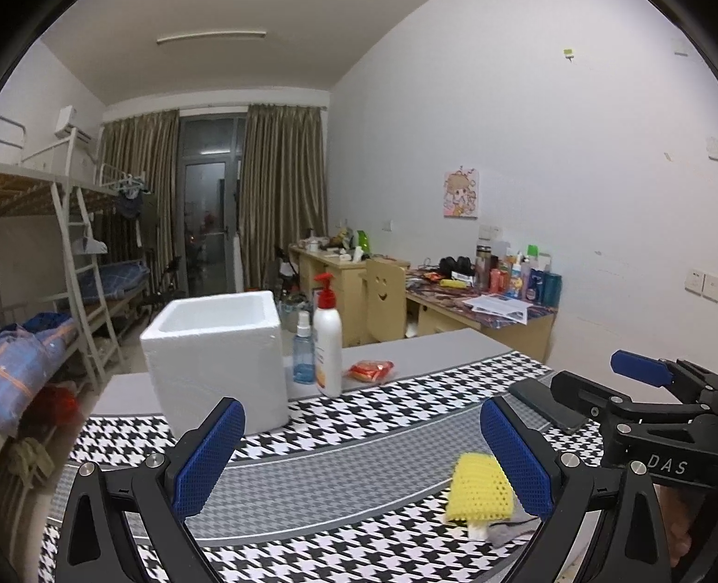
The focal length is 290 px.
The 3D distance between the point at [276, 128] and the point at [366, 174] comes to 1.70 metres.
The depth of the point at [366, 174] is 2.70 metres.
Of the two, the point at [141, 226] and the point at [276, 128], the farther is the point at [276, 128].
